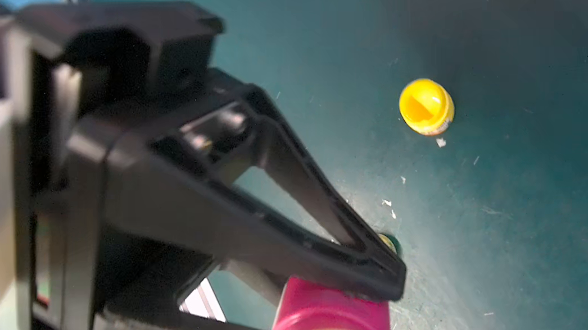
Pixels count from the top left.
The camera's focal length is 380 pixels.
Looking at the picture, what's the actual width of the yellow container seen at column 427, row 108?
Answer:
Maybe 1.5 in.
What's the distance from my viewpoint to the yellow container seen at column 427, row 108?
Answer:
The depth is 10.3 in.
